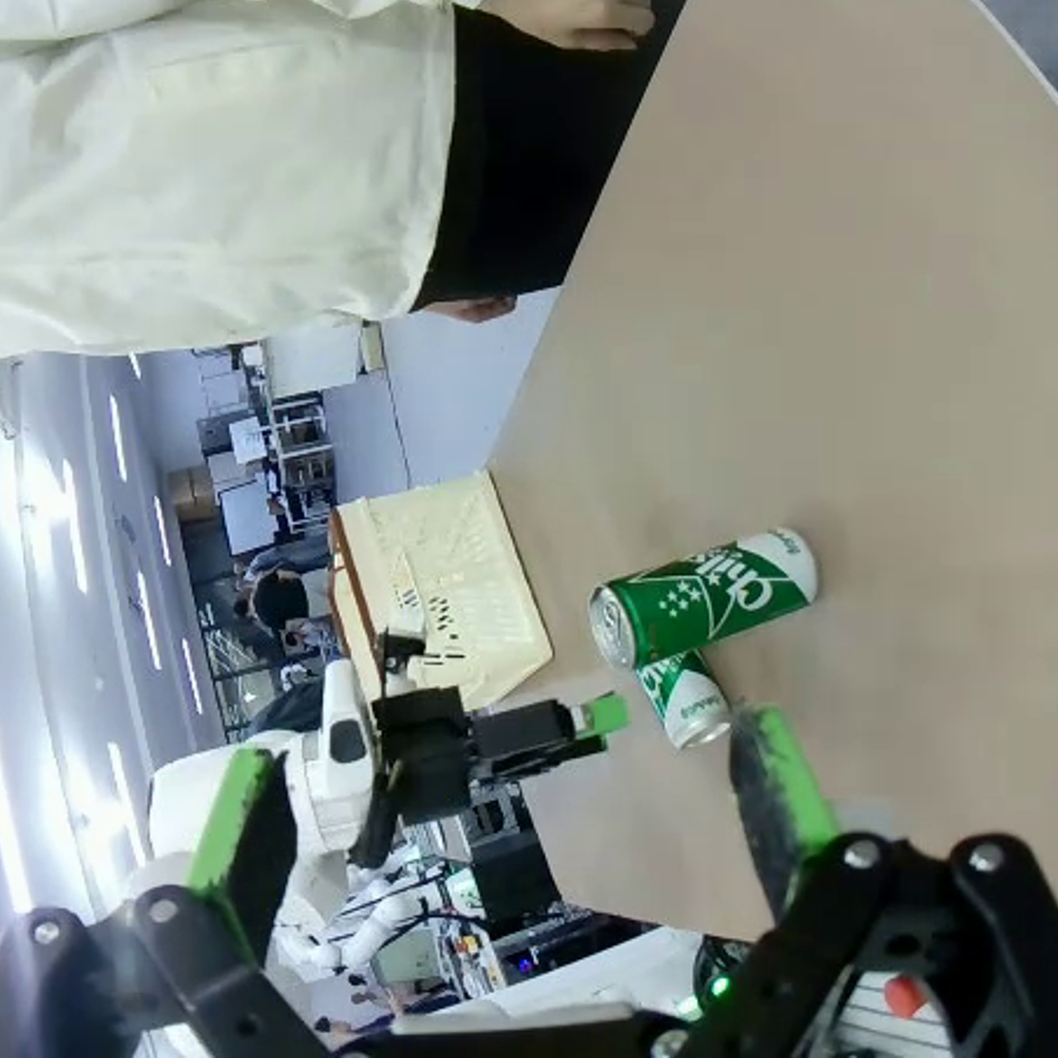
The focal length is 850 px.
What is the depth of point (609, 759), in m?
0.901
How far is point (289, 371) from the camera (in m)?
5.423
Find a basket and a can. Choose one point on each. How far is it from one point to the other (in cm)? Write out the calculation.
Basket: at (422, 555), depth ≈ 99.4 cm
Can: at (689, 602), depth ≈ 45.7 cm
Offset across the image ≈ 20.8 cm
Depth offset = 99.4 - 45.7 = 53.7 cm
Distance = sqrt(offset across the image^2 + depth offset^2) = sqrt(20.8^2 + 53.7^2) = 57.6 cm
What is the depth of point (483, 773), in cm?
55.4
